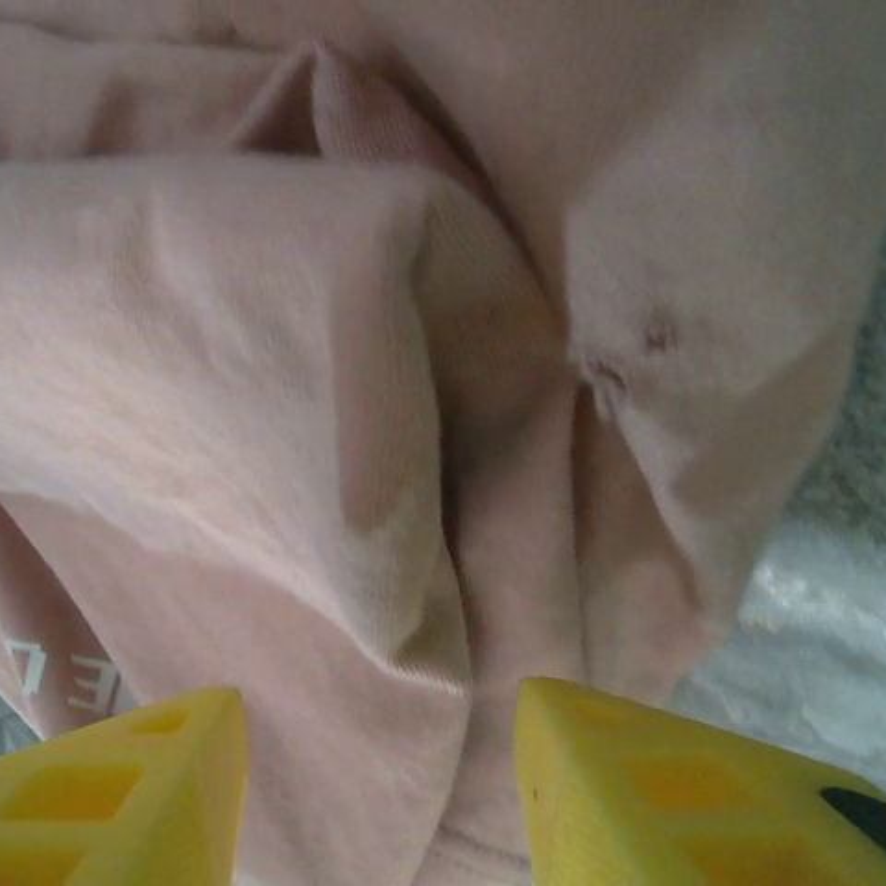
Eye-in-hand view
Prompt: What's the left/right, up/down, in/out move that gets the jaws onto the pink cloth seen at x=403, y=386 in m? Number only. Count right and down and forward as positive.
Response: (0.003, -0.042, 0.010)

